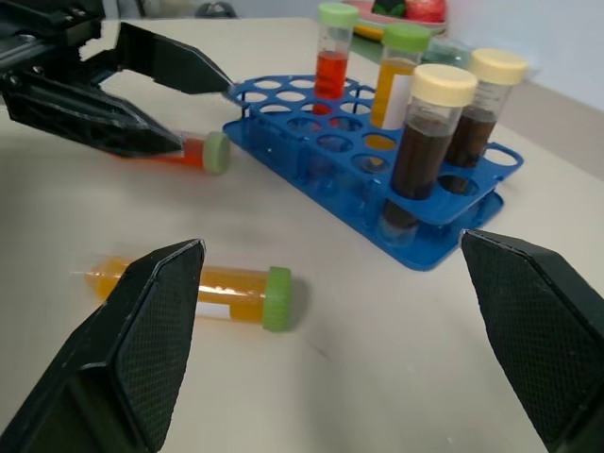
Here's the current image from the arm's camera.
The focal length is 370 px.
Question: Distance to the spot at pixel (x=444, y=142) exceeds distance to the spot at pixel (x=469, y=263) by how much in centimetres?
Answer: roughly 11.6cm

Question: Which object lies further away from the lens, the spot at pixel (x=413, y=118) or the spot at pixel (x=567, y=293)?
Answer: the spot at pixel (x=413, y=118)

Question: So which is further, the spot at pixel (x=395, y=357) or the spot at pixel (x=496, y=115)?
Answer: the spot at pixel (x=496, y=115)

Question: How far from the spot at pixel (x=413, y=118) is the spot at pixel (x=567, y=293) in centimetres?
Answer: roughly 16.6cm

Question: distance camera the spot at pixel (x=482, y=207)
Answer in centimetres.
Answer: roughly 28.4cm

